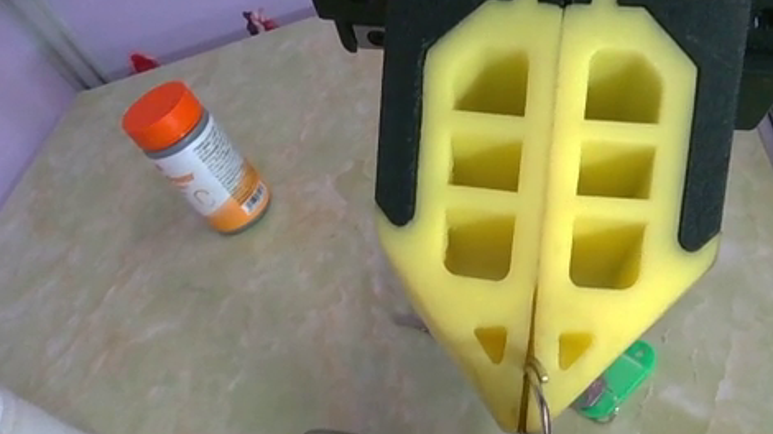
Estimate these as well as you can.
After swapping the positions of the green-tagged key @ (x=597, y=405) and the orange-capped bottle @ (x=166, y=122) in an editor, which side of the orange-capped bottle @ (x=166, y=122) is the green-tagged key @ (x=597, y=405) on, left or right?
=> left
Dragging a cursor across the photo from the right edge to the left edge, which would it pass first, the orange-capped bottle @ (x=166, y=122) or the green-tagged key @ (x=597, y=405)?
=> the green-tagged key
